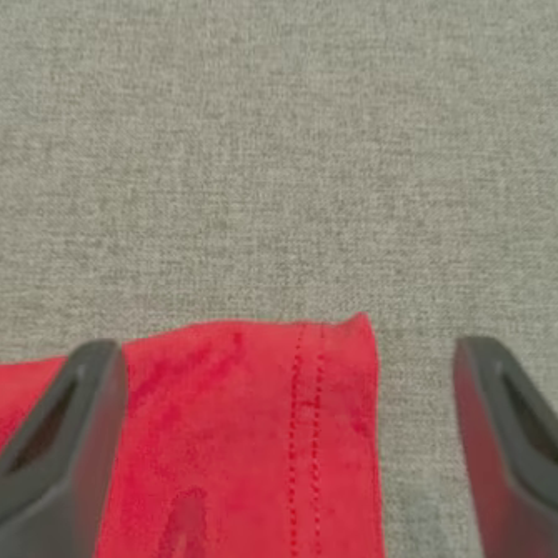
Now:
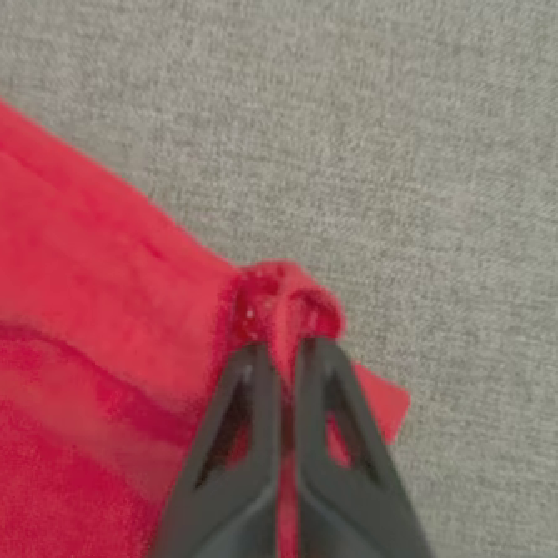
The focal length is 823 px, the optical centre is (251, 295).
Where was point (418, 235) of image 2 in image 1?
[399, 514]
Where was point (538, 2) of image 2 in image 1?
[464, 279]
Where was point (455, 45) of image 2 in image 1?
[398, 332]
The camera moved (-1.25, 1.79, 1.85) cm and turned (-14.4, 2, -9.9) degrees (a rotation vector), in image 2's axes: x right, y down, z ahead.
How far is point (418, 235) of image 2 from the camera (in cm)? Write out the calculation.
Same point in image 1: (399, 514)
Lens distortion: small
With the camera's turn undone = (399, 514) rotated by (14.4, -2, 9.9) degrees = (344, 321)
Parallax in y = 321 - 235 = 86 px
Pixels from centre = 321 - 295 = 26 px
Depth = (focal length * move down - pixels from centre * move ahead) / parallax = (823 * 1.79 - 26 * 1.85) / 86 = (1473.17 - 48.1) / 86 = 1425.07 / 86 = 16.6 cm
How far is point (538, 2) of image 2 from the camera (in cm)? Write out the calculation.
Same point in image 1: (464, 279)
Lens distortion: small
With the camera's turn undone = (464, 279) rotated by (14.4, -2, 9.9) degrees = (458, 105)
Parallax in y = 105 - 2 = 103 px
Pixels from centre = 105 - 295 = -190 px
Depth = (focal length * move down - pixels from centre * move ahead) / parallax = (823 * 1.79 - (-190) * 1.85) / 103 = (1473.17 - (-351.5)) / 103 = 1824.67 / 103 = 17.7 cm
